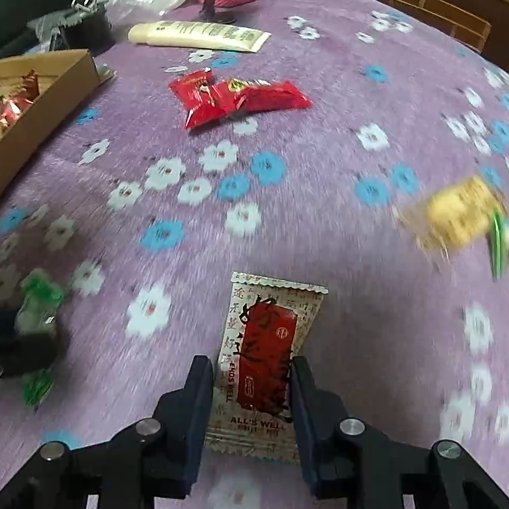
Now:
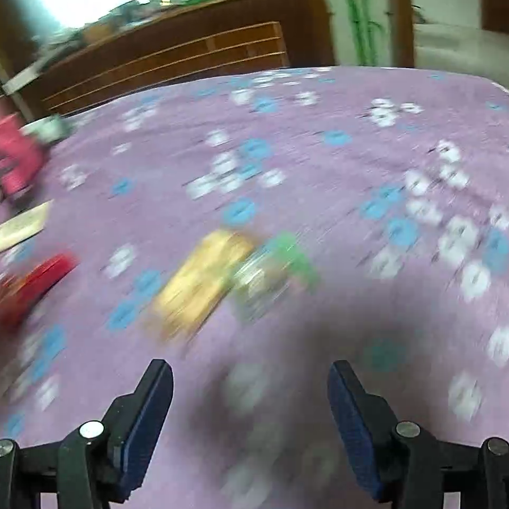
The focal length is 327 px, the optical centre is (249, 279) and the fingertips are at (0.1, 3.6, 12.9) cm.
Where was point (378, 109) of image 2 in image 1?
out of view
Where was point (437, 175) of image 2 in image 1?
out of view
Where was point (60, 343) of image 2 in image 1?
[282, 173]
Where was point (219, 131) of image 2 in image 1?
[474, 94]
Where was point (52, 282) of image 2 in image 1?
[275, 106]
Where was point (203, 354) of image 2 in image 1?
[455, 278]
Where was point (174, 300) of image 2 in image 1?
[446, 213]
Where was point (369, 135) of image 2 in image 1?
out of view
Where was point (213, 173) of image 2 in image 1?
[468, 126]
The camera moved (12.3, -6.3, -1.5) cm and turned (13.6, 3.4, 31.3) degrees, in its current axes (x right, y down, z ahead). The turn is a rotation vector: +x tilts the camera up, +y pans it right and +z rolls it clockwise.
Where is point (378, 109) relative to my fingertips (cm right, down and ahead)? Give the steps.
In image 1: out of view, so can't triangulate
Depth by eye ≈ 25.8 cm
Right of the camera ≈ 12.0 cm
Down from the camera ≈ -15.9 cm
Offset = (right, down, depth) − fingertips = (12.0, -15.9, 25.8) − (0.1, 3.6, 12.9) = (11.9, -19.5, 12.9) cm
Would closing now pinch that exact spot? no
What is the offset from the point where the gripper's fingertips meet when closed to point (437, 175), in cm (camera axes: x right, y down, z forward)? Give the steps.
In image 1: out of view, so can't triangulate
Depth by eye ≈ 20.0 cm
Right of the camera ≈ 13.7 cm
Down from the camera ≈ -7.6 cm
Offset = (right, down, depth) − fingertips = (13.7, -7.6, 20.0) − (0.1, 3.6, 12.9) = (13.6, -11.2, 7.1) cm
Would closing now pinch that exact spot? no
